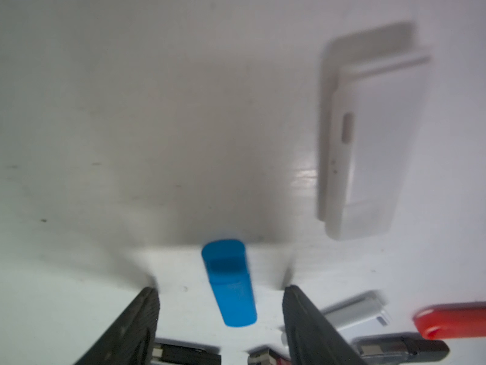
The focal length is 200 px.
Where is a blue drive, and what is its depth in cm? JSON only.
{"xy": [229, 285], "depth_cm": 8.3}
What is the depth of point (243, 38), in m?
0.045
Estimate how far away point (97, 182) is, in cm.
6.6
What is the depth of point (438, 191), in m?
0.068
